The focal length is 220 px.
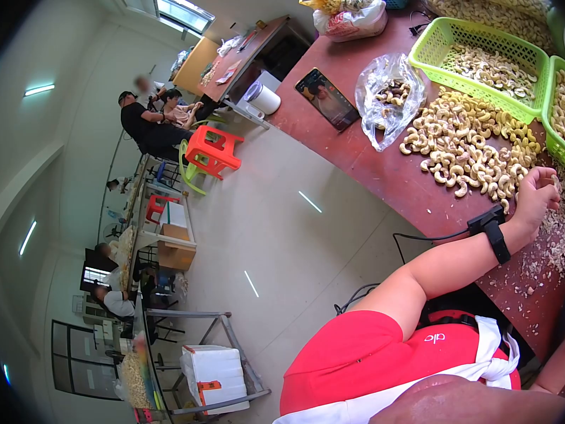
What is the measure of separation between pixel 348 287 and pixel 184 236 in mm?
2048

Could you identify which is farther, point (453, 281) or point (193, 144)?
point (193, 144)

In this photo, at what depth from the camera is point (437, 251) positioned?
25.8 centimetres

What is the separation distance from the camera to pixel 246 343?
1.317 m

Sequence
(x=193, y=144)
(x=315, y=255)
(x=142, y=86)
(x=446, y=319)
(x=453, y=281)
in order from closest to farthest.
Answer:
(x=453, y=281)
(x=446, y=319)
(x=315, y=255)
(x=193, y=144)
(x=142, y=86)

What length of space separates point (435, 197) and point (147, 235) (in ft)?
7.332

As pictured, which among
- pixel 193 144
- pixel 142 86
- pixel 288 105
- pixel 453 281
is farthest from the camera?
pixel 142 86

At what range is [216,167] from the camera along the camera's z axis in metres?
2.083

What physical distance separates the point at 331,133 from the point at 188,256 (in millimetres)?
2262

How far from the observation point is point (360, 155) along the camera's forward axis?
0.462 m

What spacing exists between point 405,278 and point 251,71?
7.184ft

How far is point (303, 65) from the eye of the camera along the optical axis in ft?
2.372

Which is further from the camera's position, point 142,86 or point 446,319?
point 142,86

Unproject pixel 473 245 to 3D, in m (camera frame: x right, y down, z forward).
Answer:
(0.259, 0.047, 0.208)

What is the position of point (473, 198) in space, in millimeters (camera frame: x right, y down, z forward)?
(328, -25, 266)

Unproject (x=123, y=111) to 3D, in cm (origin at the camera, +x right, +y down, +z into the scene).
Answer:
(-178.2, -111.0, 173.9)

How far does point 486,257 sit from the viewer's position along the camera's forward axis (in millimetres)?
192

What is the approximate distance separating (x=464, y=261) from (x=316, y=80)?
0.477m

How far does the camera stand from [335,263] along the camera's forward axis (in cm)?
105.0

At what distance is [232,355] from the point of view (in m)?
1.150

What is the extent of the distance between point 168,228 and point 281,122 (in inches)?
85.13

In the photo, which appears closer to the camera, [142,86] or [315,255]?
[315,255]

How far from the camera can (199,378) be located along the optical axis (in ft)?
3.109
